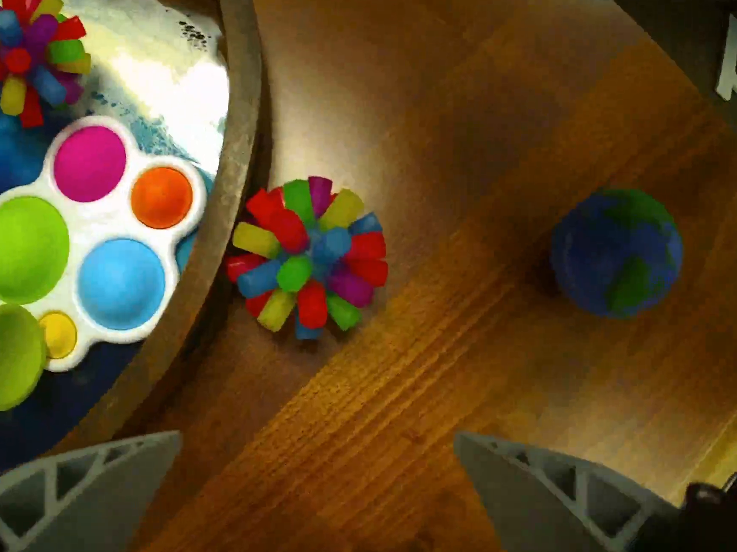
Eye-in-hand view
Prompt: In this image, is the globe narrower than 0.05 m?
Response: no

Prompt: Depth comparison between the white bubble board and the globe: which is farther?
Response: white bubble board

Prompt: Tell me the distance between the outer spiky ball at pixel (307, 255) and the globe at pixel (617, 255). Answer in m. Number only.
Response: 0.140

